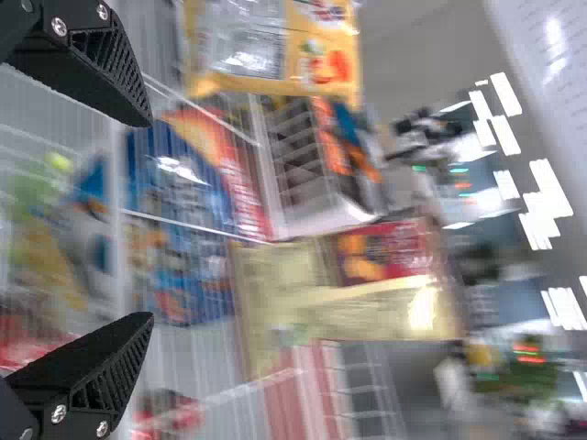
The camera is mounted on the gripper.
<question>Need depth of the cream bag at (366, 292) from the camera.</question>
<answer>~0.373 metres</answer>
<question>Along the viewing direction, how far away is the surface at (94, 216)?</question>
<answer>~0.445 metres</answer>
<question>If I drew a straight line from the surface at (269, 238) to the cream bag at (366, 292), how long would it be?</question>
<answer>~0.185 metres</answer>
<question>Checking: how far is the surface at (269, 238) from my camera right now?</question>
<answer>~0.513 metres</answer>
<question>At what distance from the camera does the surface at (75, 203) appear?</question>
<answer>~0.459 metres</answer>
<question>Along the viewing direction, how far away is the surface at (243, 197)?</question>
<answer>~0.496 metres</answer>
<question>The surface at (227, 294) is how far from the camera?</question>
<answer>~0.460 metres</answer>
